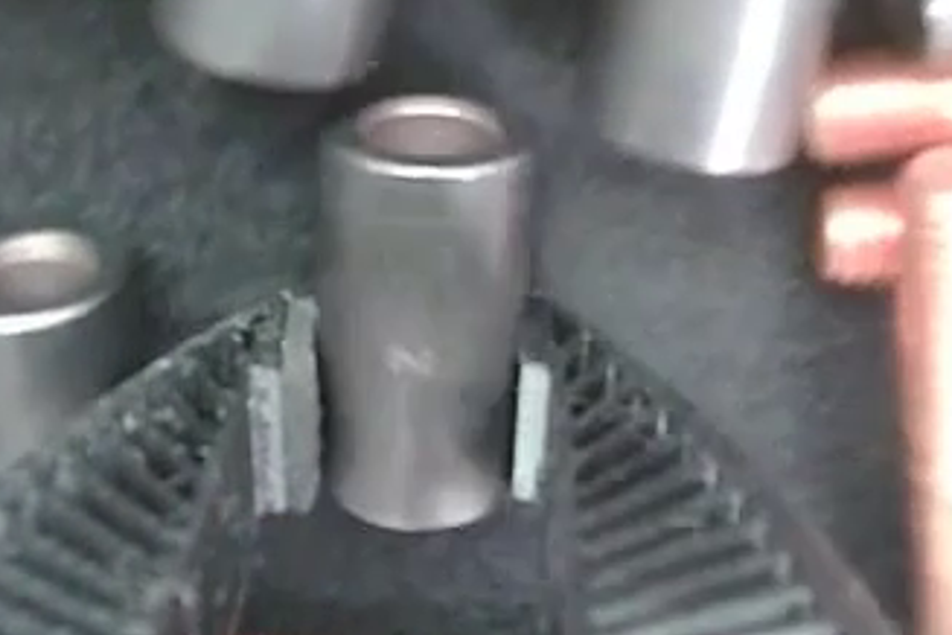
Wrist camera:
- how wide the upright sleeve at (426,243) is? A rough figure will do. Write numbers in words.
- Two centimetres
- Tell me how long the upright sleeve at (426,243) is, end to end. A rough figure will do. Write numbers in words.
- Four centimetres
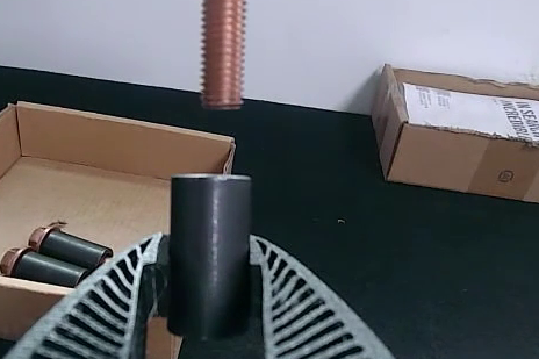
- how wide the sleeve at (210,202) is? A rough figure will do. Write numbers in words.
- Two centimetres
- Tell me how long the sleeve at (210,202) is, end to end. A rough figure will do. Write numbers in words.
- Four centimetres
